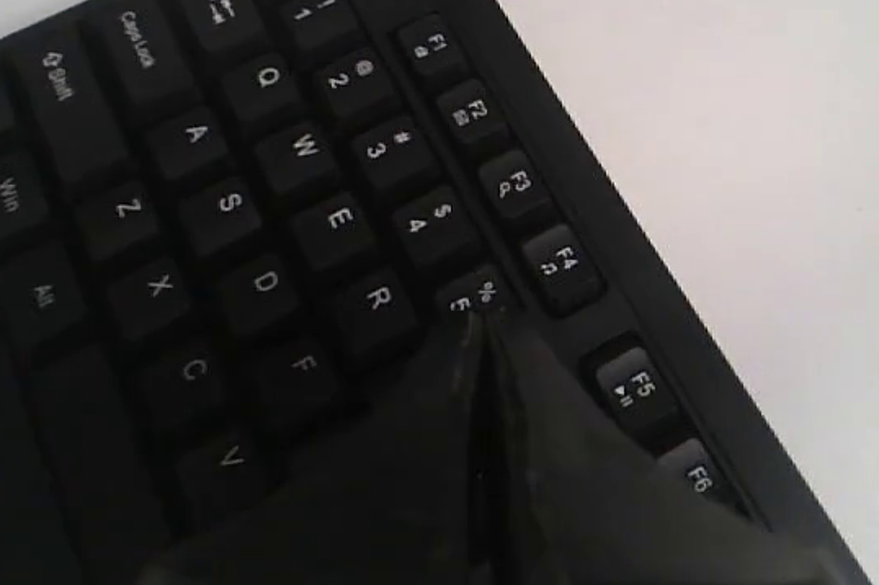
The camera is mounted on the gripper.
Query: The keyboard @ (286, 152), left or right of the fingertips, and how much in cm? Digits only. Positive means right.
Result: -4.2
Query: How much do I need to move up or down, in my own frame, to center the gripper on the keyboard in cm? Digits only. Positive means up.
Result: 1.9
